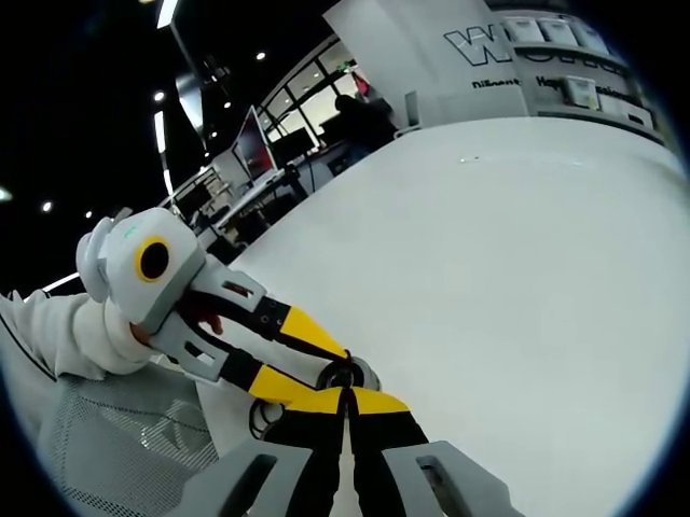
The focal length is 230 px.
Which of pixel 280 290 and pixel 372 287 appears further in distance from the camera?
pixel 280 290

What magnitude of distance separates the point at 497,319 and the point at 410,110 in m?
2.27

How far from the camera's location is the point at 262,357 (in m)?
0.22

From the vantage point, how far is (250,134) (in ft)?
2.01

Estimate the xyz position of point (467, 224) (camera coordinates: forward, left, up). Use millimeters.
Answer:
(228, -135, 57)

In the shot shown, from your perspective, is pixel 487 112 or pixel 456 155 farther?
pixel 487 112

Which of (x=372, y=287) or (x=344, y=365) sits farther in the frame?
(x=372, y=287)

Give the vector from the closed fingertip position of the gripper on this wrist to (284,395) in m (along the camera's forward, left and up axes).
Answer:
(-0.008, 0.041, -0.010)

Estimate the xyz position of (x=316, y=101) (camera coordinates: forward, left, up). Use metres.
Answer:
(2.746, 0.477, 2.660)

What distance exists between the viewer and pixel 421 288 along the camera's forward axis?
7.64 inches

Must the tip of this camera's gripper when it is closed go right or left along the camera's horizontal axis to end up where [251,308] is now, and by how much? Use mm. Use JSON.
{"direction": "left", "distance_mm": 70}

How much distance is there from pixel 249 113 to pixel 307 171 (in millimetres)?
1353

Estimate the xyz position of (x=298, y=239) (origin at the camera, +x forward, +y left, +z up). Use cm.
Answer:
(42.4, 9.4, 6.7)

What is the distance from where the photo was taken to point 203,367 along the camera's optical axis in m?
0.11

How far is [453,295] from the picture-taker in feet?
0.56

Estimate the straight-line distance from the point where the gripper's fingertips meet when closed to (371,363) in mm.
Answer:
38

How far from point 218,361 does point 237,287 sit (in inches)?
2.23

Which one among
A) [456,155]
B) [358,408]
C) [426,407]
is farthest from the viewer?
[456,155]

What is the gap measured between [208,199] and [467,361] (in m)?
3.68

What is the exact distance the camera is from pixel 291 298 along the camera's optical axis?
277mm

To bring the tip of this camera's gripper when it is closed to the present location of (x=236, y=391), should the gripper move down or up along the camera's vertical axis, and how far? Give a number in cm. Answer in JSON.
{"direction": "down", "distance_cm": 6.0}

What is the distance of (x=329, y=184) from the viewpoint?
26.95 inches

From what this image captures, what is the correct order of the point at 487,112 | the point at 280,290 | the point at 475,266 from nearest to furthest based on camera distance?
1. the point at 475,266
2. the point at 280,290
3. the point at 487,112

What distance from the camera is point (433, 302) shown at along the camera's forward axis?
0.578ft

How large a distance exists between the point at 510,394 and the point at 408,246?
0.617 ft

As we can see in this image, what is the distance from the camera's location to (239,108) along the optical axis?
2949mm

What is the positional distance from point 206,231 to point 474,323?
143.26 inches
